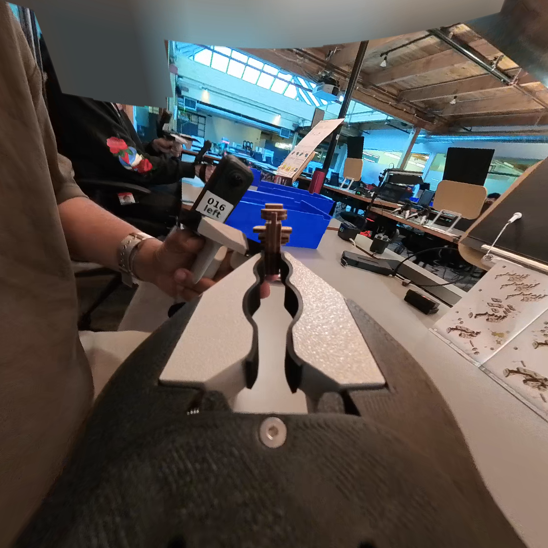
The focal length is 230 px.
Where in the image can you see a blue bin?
(290,213)

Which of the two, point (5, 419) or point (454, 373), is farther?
point (454, 373)

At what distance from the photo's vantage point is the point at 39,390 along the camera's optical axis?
18.3 cm

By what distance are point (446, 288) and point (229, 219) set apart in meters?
0.614

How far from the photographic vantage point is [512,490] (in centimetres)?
20.2

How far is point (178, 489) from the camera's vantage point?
42 millimetres

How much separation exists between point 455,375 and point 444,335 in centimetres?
9.3

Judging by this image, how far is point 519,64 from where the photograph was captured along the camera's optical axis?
8.095 feet

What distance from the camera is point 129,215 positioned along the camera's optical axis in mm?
1052

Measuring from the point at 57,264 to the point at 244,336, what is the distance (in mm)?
255

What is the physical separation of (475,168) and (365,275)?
163.8cm

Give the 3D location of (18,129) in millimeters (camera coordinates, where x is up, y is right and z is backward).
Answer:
(115, -203, -183)

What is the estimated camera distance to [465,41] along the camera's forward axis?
377.7cm

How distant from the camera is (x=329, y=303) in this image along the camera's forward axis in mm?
92

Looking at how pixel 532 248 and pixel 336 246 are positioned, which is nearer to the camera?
pixel 532 248

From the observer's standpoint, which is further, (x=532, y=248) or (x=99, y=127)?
(x=99, y=127)

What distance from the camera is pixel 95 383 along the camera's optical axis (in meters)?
0.269

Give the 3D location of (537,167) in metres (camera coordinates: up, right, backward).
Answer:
(0.193, 0.479, -0.418)

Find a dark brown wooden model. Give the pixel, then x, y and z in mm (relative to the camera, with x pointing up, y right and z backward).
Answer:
(271, 231), at (25, -1, -135)
